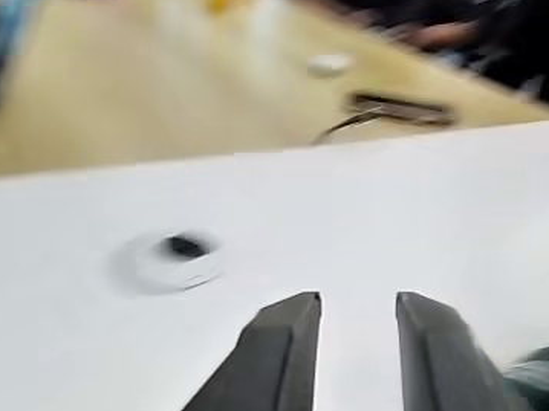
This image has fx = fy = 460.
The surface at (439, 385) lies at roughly 59 millimeters from the camera.
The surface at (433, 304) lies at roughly 78 millimeters from the camera.
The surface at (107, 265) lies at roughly 266 millimeters from the camera.
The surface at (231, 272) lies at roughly 267 millimeters from the camera.
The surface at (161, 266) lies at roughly 268 millimeters from the camera.
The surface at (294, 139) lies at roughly 466 millimeters from the camera.
